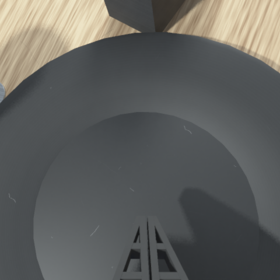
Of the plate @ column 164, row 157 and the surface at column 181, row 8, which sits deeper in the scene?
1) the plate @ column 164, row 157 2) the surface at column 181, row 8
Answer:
2)
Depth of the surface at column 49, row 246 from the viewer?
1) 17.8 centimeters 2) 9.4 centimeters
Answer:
1)
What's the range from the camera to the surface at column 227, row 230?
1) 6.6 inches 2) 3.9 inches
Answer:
1)
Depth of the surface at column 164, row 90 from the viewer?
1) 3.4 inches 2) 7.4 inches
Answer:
2)
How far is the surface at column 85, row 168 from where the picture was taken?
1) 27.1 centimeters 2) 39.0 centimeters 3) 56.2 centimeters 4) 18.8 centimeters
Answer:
4)
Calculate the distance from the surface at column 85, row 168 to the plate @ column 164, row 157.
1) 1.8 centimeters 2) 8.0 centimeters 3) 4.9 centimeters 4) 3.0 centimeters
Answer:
3)
